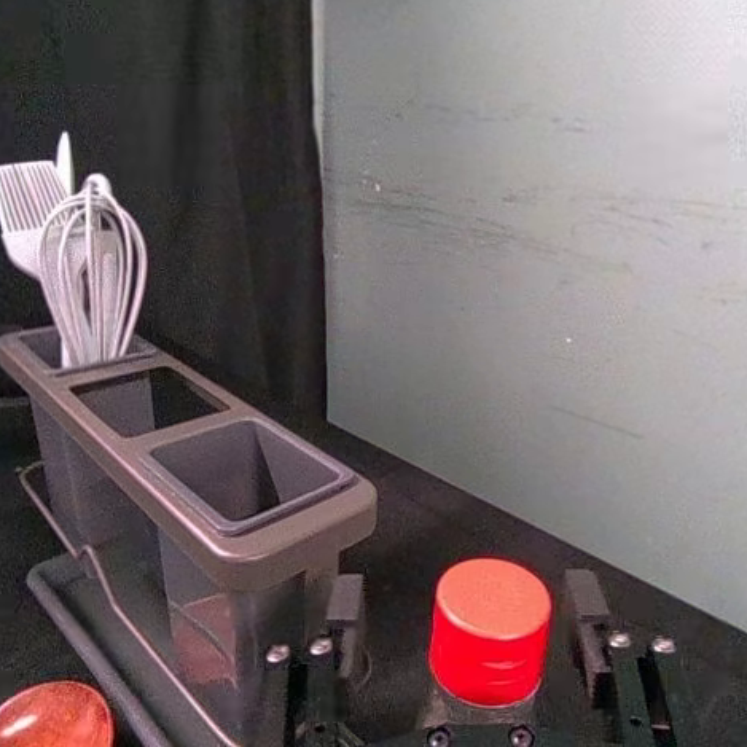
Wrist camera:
Q1. Any idea how wide the red cap is (mm)?
A1. 29 mm

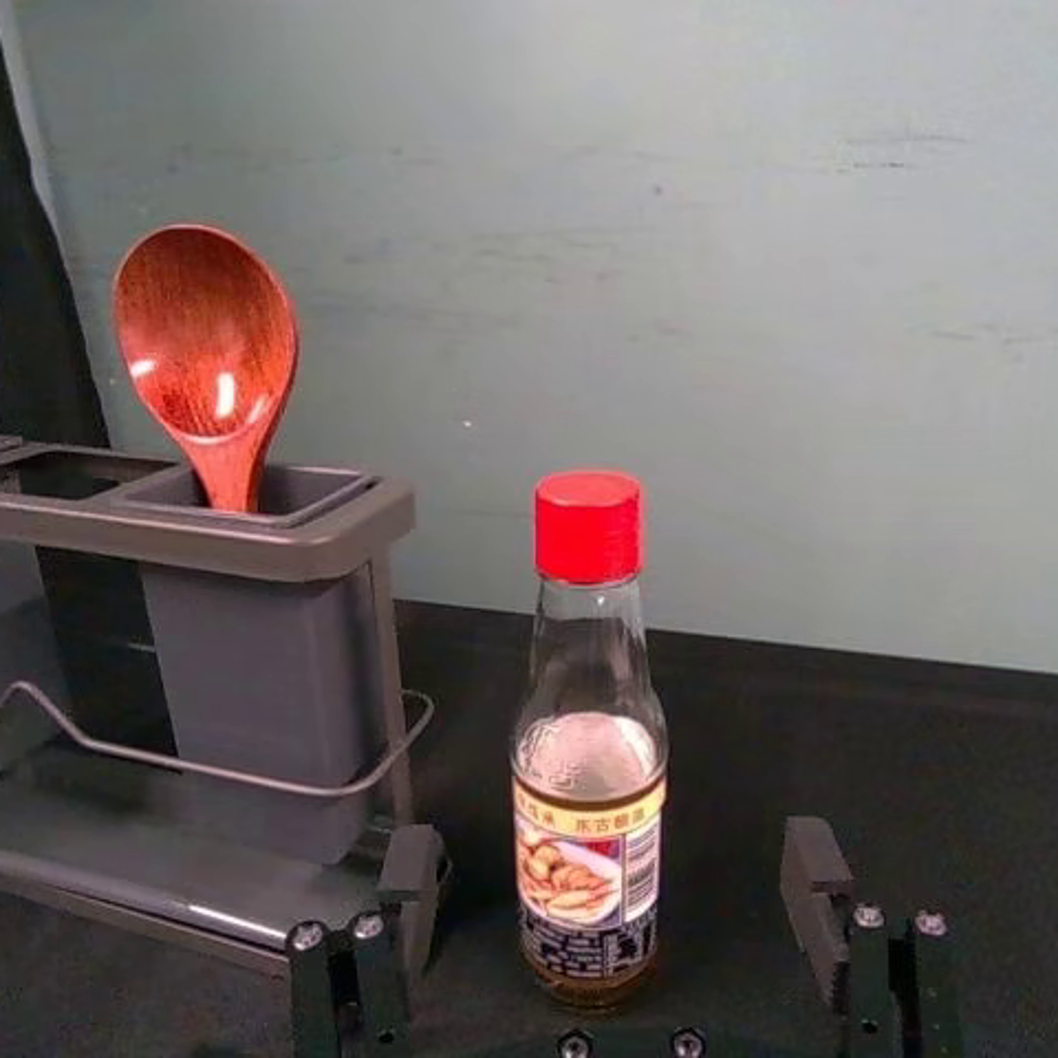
Q2. Any idea how wide the bottle is (mm)?
A2. 44 mm

